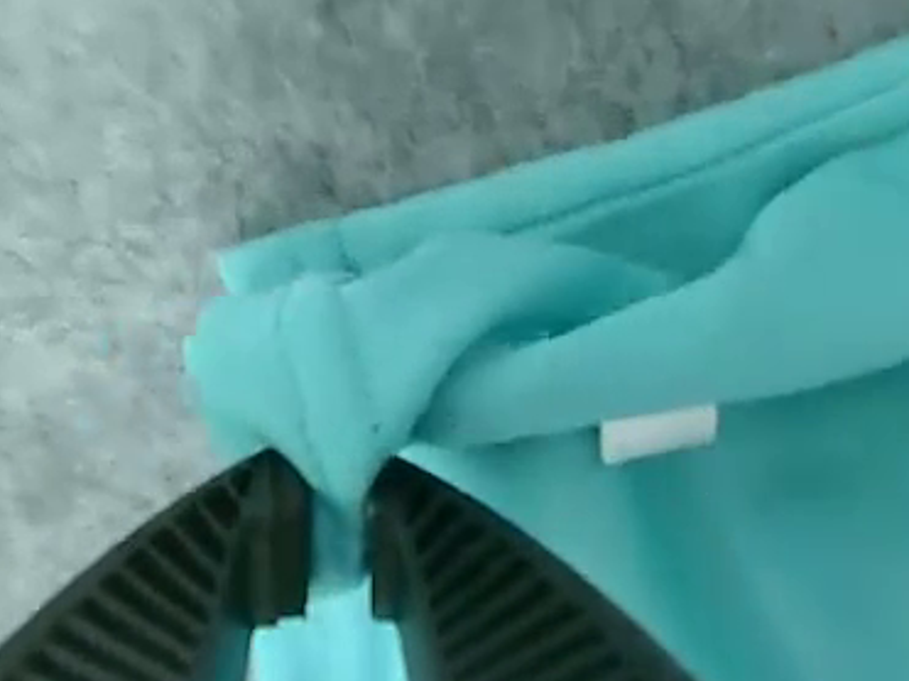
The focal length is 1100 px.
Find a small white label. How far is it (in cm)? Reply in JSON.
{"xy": [660, 434], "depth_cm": 14.5}
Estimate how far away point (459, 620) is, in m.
0.101
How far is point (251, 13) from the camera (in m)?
0.163
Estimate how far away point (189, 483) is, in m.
0.170
